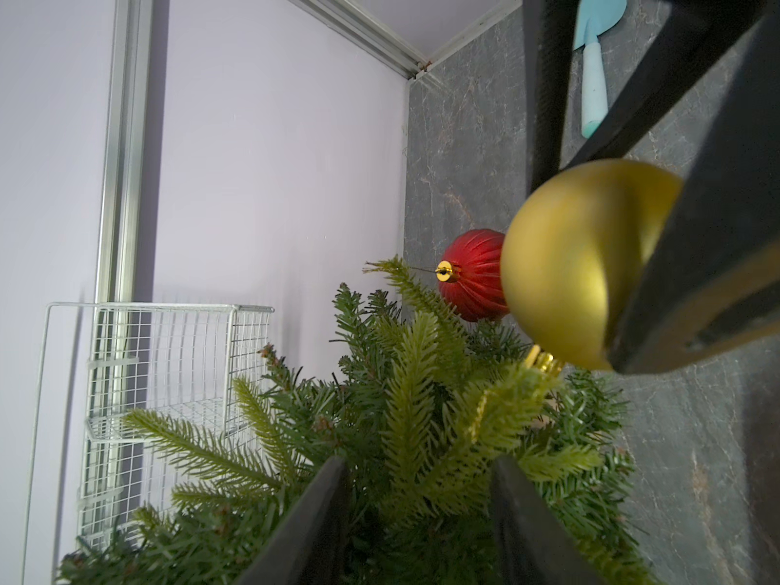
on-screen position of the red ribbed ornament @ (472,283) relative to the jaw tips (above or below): above
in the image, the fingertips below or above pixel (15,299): below
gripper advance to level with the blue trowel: 352 mm
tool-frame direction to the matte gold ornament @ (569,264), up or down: up
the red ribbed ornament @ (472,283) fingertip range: 117 mm
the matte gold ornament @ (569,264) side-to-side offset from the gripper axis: right 37 mm
